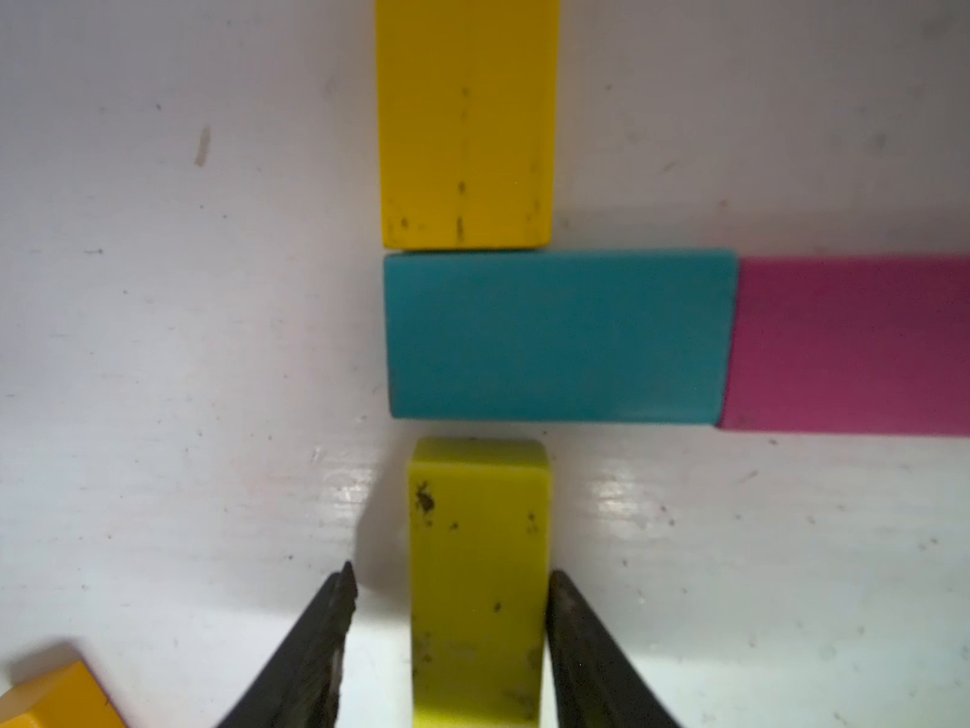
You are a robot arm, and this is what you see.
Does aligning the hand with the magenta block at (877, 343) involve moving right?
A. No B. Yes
B
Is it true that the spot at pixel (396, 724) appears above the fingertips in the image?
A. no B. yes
A
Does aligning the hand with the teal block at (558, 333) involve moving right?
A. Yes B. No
A
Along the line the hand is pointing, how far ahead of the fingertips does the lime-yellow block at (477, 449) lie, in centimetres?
0.7 cm
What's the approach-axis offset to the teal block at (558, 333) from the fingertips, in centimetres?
0.5 cm
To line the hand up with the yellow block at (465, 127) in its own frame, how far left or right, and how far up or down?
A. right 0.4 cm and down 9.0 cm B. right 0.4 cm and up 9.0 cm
B
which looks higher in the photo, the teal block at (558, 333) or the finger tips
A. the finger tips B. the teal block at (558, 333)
B
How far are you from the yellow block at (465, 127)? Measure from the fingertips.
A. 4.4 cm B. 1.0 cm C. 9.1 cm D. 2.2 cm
C
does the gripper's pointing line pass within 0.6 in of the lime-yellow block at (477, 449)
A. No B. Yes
A
